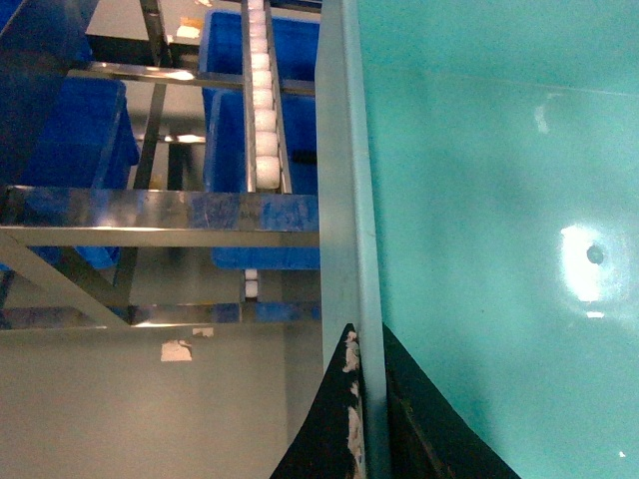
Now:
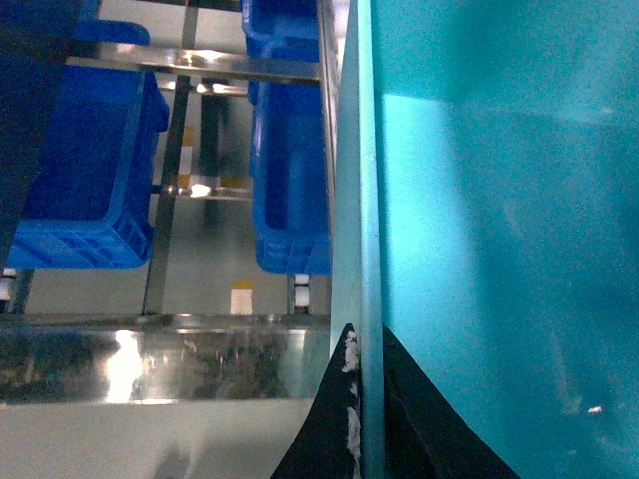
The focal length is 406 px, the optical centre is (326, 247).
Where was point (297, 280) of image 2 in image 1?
[247, 275]
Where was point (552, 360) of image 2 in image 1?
hidden
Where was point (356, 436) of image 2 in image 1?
on the gripper
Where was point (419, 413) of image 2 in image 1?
on the gripper
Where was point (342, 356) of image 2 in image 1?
on the gripper
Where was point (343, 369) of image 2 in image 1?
on the gripper
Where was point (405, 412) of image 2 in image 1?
on the gripper
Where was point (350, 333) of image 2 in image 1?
on the gripper
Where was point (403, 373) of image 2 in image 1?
on the gripper
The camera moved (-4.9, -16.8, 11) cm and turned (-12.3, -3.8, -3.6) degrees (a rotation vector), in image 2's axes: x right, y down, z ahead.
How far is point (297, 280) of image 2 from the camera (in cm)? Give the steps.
Same point in image 1: (247, 275)
Lens distortion: small
Corrected for the turn = (247, 275) rotated by (12.3, 3.8, 3.6) degrees = (275, 183)
Parallax in y = 183 − 280 = -97 px
Pixels from centre = 183 − 247 = -64 px
Depth = (focal length × move down − pixels from centre × move ahead) ÷ parallax = (406 × (-16.8) − (-64) × 11) ÷ (-97) = (-6820.8 − (-704)) ÷ (-97) = -6116.8 ÷ (-97) = 63.1 cm
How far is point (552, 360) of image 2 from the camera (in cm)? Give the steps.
Same point in image 1: hidden, so can't triangulate
Depth by eye ≈ 19.0 cm
